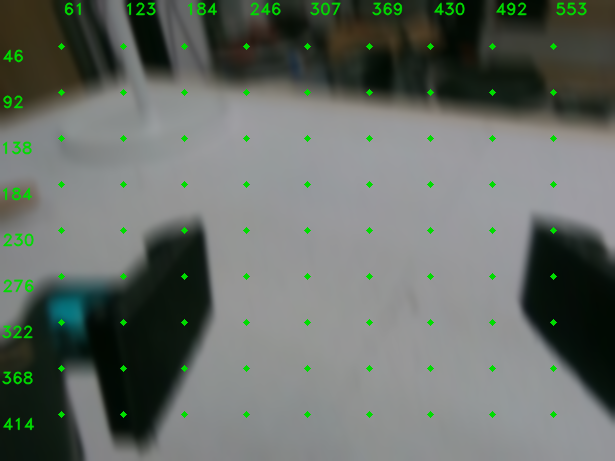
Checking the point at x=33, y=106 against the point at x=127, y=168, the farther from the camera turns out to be the point at x=33, y=106.
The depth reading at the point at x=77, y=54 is 2.03 m.
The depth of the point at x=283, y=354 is 0.24 m.
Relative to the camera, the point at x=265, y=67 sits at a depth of 3.25 m.
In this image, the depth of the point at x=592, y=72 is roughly 1.91 m.
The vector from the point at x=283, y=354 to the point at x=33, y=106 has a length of 2.07 m.
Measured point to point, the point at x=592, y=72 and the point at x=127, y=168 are 2.23 m apart.
